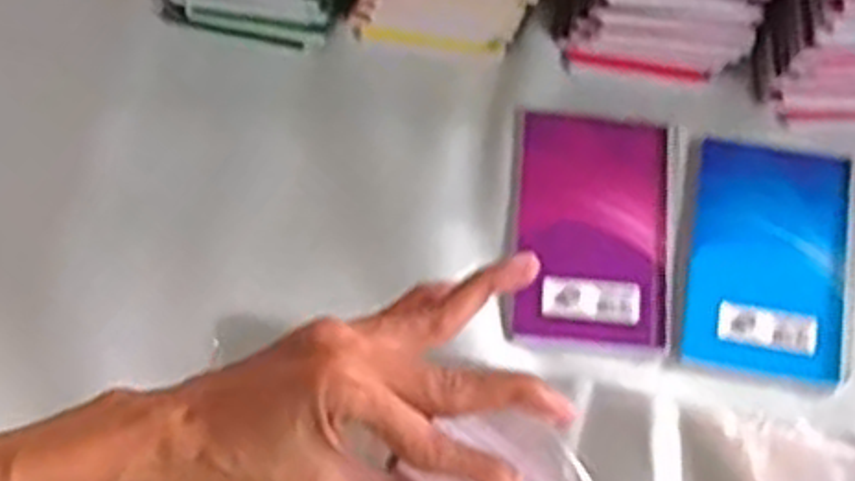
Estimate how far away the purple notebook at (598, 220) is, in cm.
61.0
